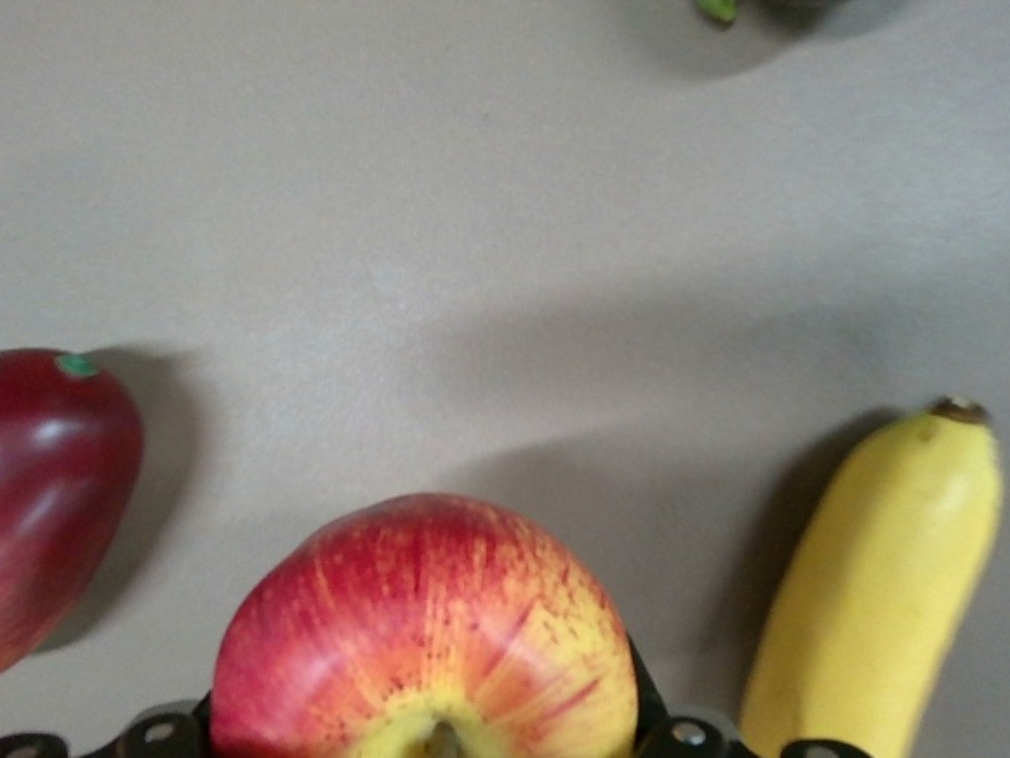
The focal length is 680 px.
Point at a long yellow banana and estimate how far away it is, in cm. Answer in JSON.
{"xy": [878, 600], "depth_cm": 17.0}
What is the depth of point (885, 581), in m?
0.170
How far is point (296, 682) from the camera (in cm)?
10.0
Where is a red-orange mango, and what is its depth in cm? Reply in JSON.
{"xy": [11, 505], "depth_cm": 16.7}
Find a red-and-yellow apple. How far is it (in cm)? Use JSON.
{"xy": [430, 668], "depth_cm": 10.0}
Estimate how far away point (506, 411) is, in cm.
20.7
